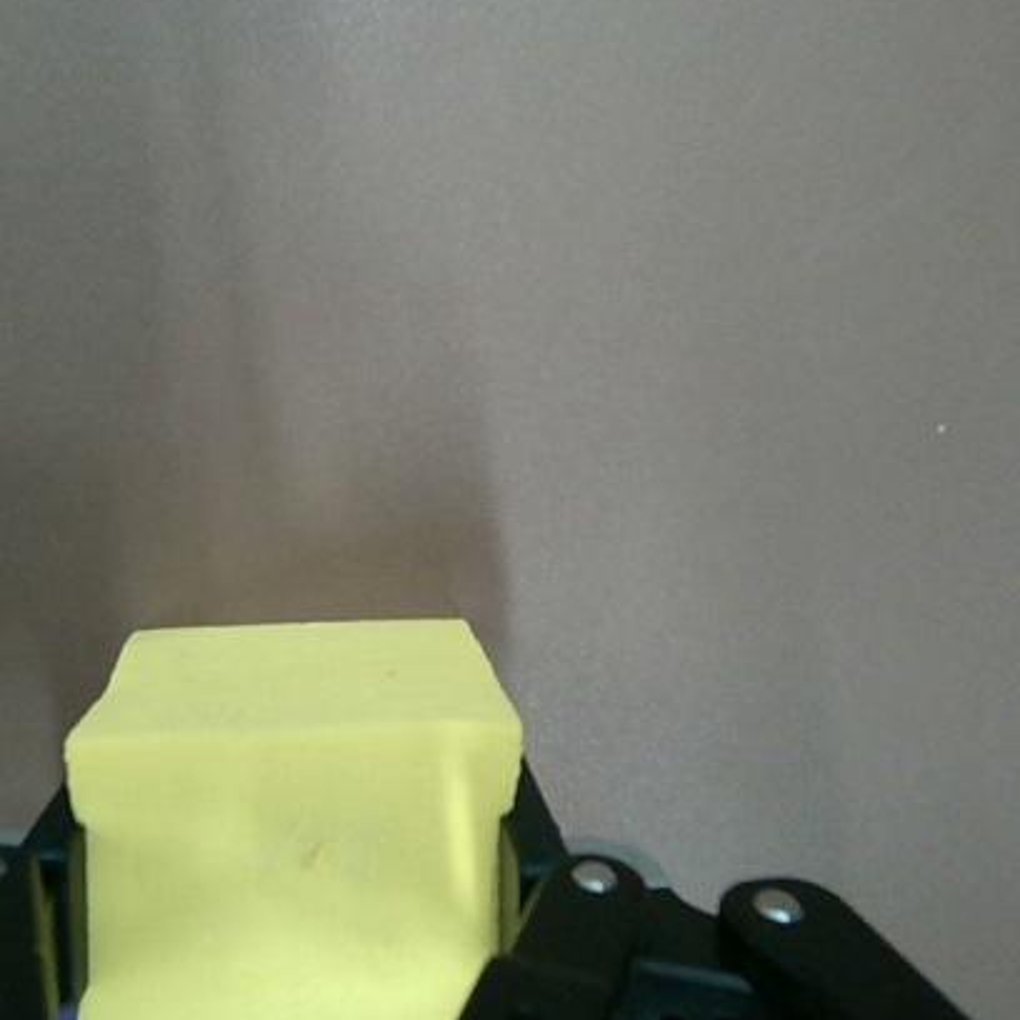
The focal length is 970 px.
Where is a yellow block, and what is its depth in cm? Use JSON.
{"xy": [291, 791], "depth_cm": 12.3}
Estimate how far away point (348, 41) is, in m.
0.178
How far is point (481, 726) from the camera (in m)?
0.124
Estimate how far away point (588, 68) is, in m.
0.181
